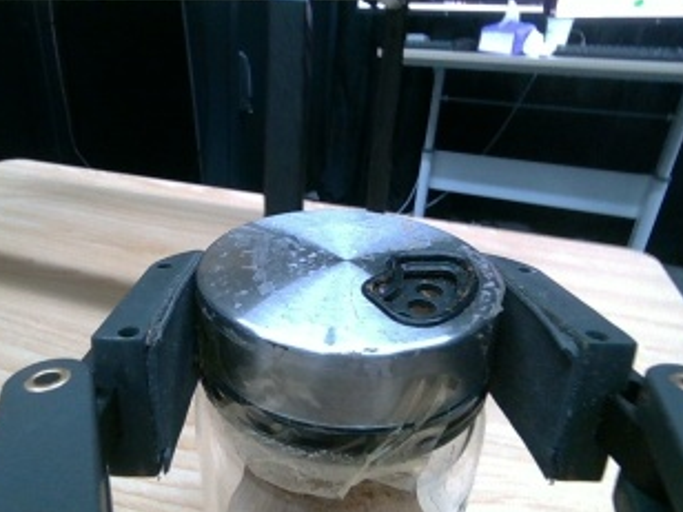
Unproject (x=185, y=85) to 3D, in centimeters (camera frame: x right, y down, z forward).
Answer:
(-45.9, -50.2, 136.8)

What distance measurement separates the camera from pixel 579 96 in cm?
166.9

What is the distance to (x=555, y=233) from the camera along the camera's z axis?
1951 mm

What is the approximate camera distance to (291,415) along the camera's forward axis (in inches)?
2.45

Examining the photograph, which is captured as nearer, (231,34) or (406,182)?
(231,34)

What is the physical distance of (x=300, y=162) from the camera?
0.513ft

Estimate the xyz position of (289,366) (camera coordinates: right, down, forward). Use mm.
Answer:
(-7, 14, 60)

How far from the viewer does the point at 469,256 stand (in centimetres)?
8.3

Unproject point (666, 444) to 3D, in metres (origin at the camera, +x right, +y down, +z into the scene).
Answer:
(0.036, 0.021, 0.058)

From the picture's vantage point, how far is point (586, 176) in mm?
1701

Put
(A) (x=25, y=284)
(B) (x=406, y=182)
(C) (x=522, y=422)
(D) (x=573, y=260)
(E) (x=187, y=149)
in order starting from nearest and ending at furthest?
(C) (x=522, y=422) < (A) (x=25, y=284) < (D) (x=573, y=260) < (E) (x=187, y=149) < (B) (x=406, y=182)

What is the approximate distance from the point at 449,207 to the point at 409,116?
1.328 feet

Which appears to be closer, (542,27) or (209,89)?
(209,89)

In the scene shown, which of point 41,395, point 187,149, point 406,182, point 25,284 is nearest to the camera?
point 41,395

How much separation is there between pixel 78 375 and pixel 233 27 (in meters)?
1.60

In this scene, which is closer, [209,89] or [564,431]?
[564,431]

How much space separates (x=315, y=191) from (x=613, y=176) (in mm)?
1178

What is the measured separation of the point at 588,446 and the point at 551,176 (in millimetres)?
1817

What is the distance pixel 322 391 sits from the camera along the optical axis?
0.06 meters

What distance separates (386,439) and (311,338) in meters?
0.02

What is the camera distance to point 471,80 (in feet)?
5.70

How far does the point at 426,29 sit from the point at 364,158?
0.58 meters

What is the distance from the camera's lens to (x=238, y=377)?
2.56 inches
